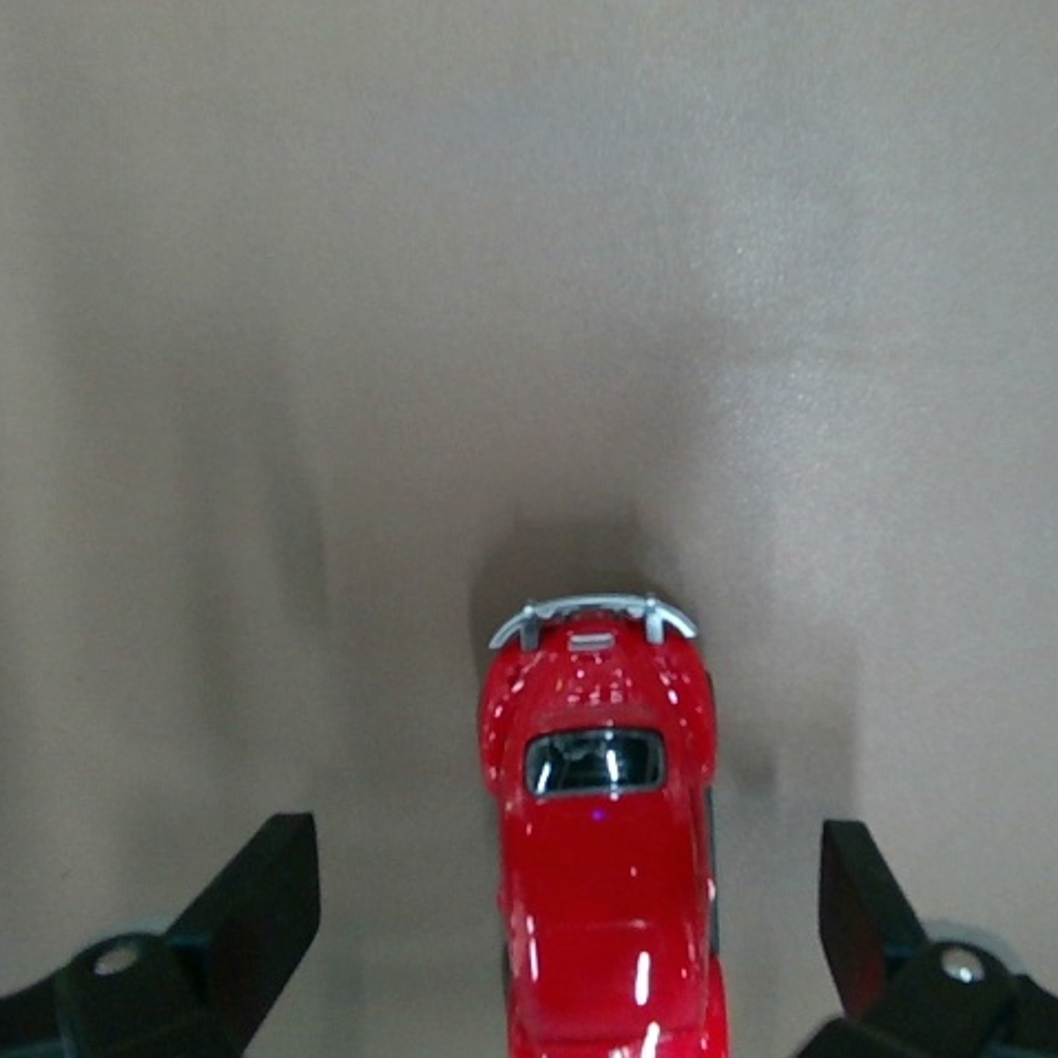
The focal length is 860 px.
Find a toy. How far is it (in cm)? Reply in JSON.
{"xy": [596, 702], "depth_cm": 13.7}
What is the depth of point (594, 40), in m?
0.153
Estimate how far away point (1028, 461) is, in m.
0.166
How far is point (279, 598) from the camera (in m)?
0.167
